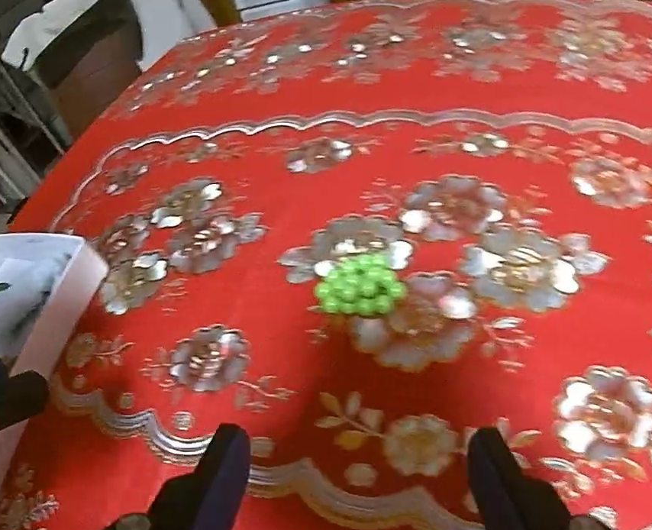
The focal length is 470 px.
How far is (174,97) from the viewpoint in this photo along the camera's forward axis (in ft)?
1.672

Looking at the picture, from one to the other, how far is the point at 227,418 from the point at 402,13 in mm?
467

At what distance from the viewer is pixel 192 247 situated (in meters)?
0.316

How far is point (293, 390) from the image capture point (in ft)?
0.726

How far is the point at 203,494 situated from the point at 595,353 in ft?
0.580

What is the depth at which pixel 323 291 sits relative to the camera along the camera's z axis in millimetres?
244

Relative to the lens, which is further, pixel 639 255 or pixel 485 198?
pixel 485 198

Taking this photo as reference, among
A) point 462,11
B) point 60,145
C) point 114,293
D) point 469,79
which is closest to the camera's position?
point 114,293

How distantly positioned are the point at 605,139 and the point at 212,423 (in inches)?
11.70

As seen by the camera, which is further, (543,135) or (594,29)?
(594,29)

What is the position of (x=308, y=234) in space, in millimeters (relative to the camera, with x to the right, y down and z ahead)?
(-11, -18, 286)

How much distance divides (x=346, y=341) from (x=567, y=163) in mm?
176

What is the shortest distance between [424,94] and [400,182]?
0.350 feet

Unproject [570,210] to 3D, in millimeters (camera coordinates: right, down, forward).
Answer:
(137, -34, 237)

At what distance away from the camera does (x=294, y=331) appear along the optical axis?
24.4cm

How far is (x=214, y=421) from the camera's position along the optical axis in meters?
0.223

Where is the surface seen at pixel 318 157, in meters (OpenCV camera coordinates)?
(-0.006, -0.078, 0.334)

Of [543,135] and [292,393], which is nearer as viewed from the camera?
[292,393]

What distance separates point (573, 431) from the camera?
0.544 feet

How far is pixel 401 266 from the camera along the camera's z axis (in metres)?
0.249

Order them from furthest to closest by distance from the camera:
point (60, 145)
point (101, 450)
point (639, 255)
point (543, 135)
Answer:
1. point (60, 145)
2. point (543, 135)
3. point (101, 450)
4. point (639, 255)

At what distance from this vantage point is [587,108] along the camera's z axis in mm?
289

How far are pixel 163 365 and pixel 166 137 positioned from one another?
273mm
